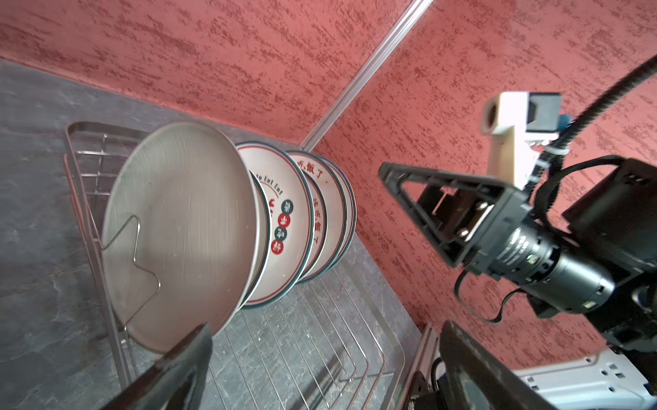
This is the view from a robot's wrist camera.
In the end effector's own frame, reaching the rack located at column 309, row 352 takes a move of two centimetres left, twenty-eight centimetres down and seventeen centimetres forward.
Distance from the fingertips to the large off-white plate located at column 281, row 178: twenty-two centimetres.
